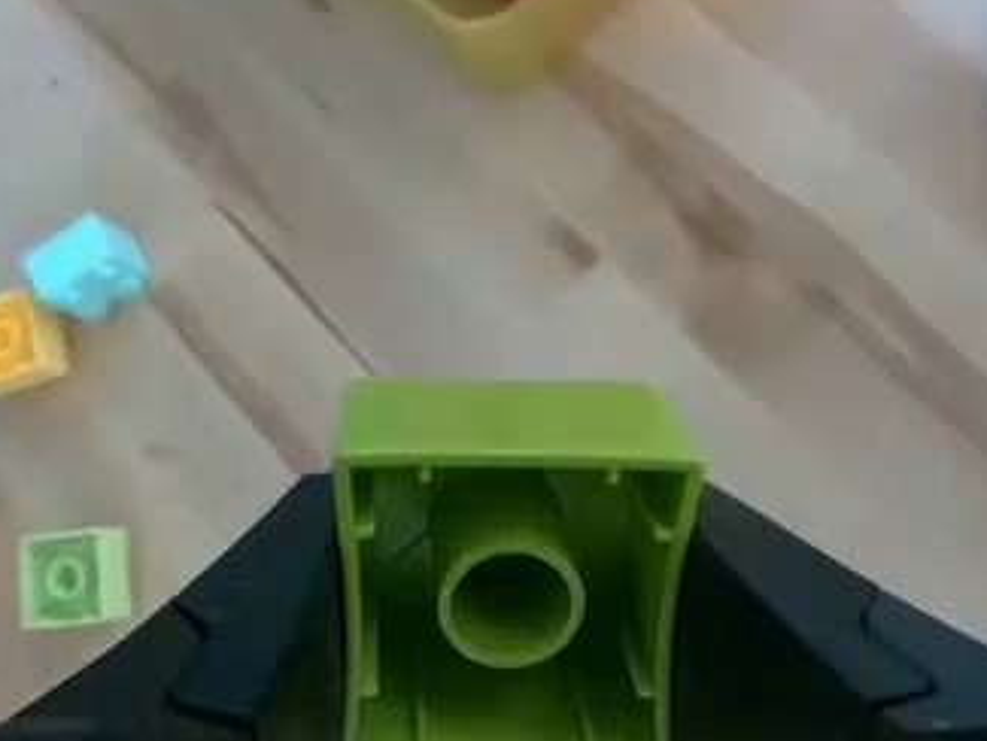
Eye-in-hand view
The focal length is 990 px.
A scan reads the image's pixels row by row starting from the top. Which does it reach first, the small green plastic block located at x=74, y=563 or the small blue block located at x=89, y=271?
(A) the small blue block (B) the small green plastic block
(A) the small blue block
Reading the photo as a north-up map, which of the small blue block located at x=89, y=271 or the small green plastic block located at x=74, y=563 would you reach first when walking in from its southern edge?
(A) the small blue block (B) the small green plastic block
(B) the small green plastic block
